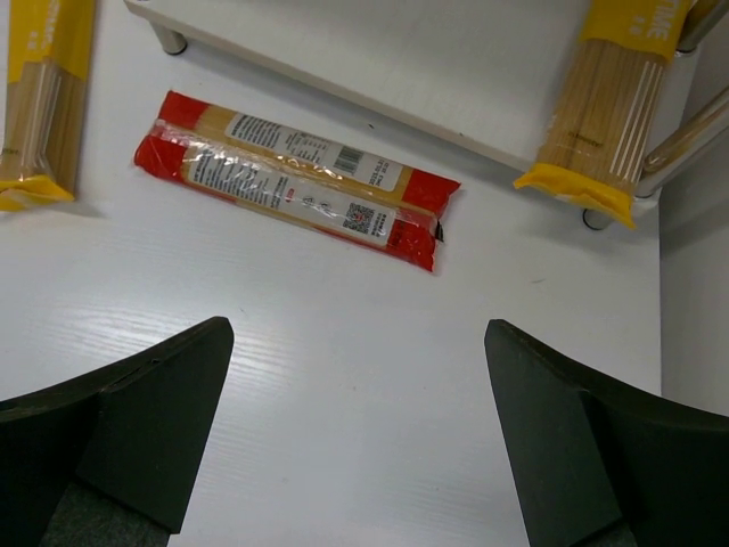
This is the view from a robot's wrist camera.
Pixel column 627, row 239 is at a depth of sixteen inches.
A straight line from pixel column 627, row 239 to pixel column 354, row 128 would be eleven inches long.
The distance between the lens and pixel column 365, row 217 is fifteen inches.
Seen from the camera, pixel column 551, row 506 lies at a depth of four inches.
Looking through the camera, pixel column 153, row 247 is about sixteen inches away.
